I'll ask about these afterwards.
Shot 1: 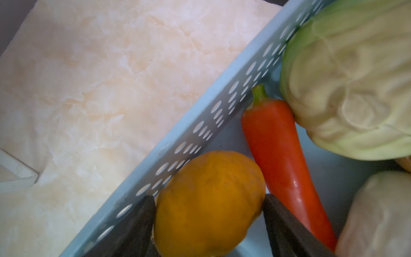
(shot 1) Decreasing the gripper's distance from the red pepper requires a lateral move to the right.
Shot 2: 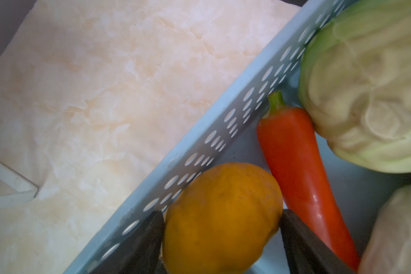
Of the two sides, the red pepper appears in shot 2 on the right.
